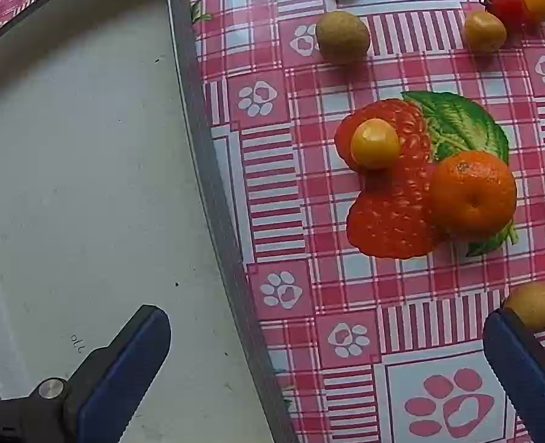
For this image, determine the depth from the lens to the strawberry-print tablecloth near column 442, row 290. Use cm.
Estimated at 16.7 cm.

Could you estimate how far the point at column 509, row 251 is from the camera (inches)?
I'd say 6.3 in.

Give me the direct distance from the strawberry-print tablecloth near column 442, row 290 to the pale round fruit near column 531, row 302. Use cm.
About 4.5 cm apart.

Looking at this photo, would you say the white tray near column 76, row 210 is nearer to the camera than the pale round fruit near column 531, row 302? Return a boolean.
false

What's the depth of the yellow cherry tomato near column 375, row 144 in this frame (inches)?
About 6.1 in.

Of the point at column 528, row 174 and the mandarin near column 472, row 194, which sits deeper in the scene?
The point at column 528, row 174 is deeper.

